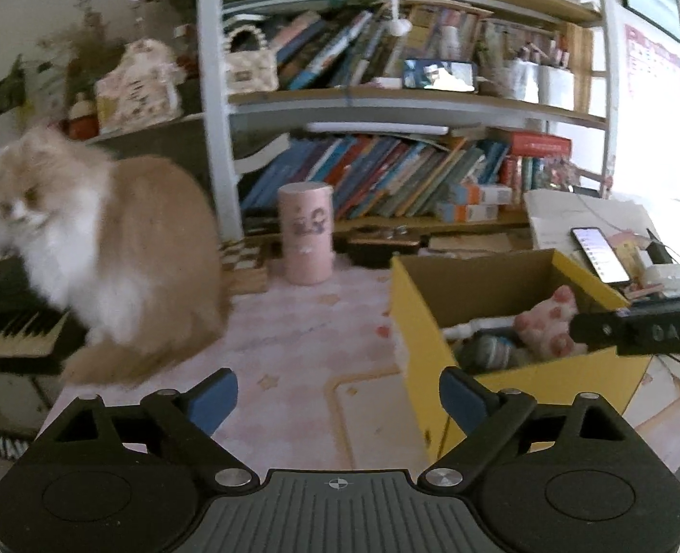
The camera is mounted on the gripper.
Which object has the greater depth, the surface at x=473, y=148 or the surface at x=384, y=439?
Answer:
The surface at x=473, y=148
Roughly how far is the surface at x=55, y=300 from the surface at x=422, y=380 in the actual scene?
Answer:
45.9 centimeters
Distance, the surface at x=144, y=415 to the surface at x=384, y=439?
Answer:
27.8 centimeters
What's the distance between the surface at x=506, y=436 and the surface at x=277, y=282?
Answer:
56.3 centimeters
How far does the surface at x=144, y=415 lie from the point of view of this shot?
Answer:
8.2 centimeters
